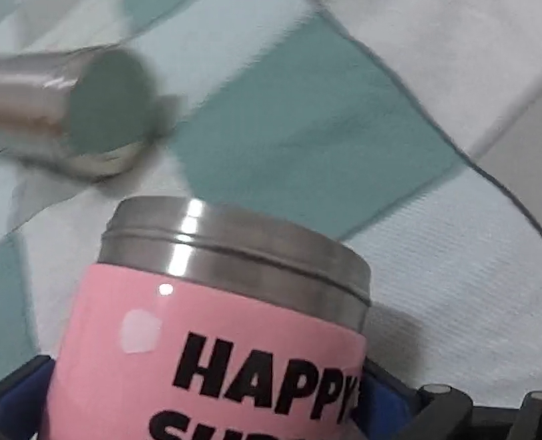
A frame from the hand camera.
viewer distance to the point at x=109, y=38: 28.5 cm.
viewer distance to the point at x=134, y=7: 29.1 cm.
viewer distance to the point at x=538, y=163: 14.6 cm.
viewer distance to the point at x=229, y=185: 19.2 cm.
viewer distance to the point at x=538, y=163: 14.6 cm.
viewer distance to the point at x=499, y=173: 15.1 cm.
